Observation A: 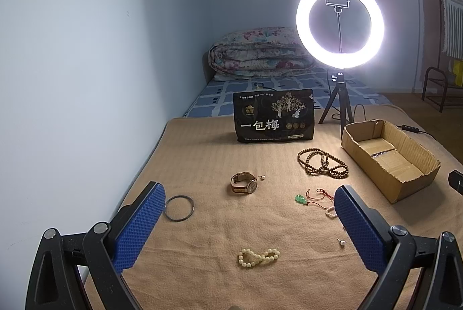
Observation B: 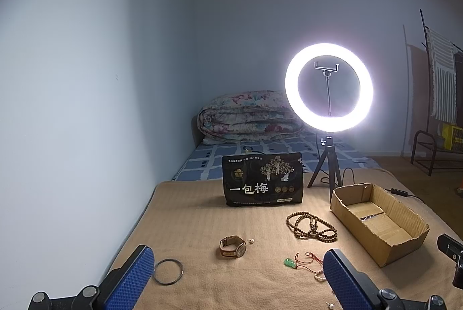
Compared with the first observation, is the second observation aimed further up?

yes

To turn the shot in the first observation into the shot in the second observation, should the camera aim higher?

yes

